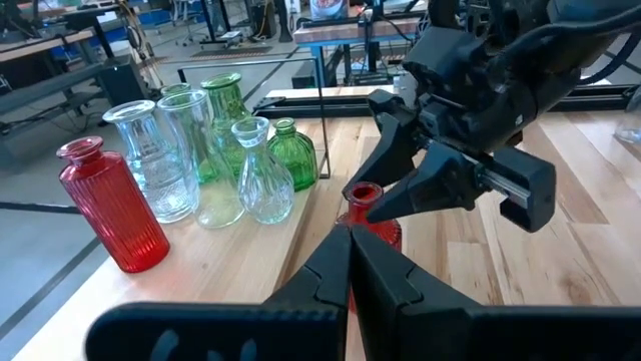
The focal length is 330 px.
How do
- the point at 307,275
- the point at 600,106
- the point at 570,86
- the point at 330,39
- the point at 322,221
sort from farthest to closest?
the point at 330,39 → the point at 600,106 → the point at 322,221 → the point at 570,86 → the point at 307,275

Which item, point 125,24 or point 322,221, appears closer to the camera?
point 322,221

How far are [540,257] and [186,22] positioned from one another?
6.411 meters

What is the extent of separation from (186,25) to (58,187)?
13.663 ft

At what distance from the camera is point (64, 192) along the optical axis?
2.316m

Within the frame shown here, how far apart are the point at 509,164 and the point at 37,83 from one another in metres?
4.020

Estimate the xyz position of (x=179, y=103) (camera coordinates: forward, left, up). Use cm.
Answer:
(31.8, 14.1, 7.8)

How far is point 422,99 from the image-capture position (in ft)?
0.889

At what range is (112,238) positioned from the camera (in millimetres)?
300

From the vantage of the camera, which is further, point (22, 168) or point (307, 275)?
point (22, 168)

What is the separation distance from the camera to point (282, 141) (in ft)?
1.305

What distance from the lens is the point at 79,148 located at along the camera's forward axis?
272 mm

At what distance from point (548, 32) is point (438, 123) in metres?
0.086

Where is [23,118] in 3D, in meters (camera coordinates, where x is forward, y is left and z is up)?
(3.237, 3.017, 0.653)

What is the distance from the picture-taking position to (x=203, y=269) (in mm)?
318

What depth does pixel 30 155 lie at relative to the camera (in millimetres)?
2921

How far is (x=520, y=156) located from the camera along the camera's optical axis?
191mm
